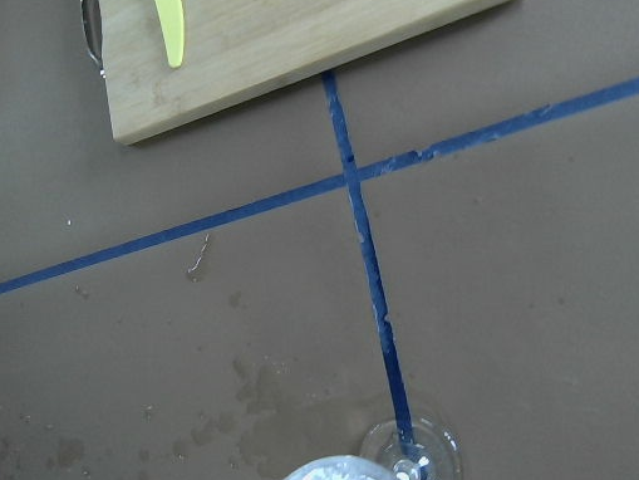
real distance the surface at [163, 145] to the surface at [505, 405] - 33.1 cm.
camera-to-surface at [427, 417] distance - 38.6 cm.
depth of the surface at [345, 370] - 41.0 cm.
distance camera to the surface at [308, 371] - 42.0 cm.
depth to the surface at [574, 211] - 36.8 cm.
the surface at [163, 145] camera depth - 48.6 cm.
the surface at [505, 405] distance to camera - 37.0 cm.
